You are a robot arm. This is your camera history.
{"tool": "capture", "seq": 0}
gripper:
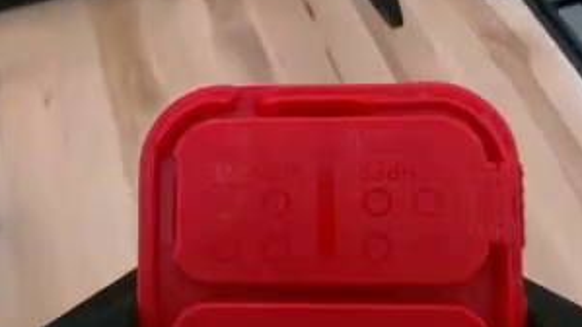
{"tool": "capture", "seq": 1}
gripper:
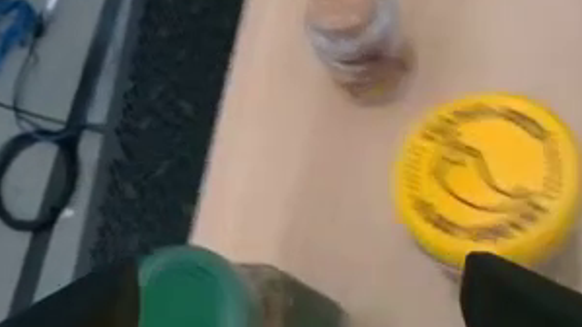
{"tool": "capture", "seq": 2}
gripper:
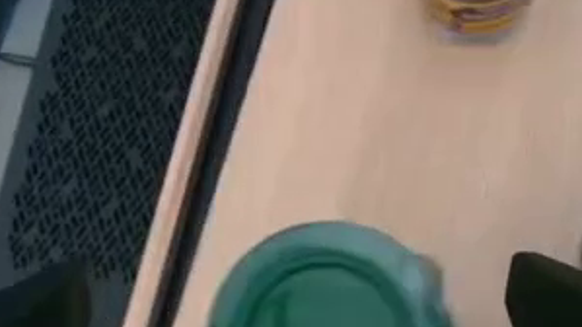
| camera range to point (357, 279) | 11.2 cm. |
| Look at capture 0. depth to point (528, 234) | 44.0 cm. |
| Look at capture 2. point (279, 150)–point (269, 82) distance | 2.9 cm. |
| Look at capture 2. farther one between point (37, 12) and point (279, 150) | Point (37, 12). |
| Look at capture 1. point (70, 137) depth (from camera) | 164.4 cm. |
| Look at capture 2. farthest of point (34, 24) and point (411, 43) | Point (34, 24). |
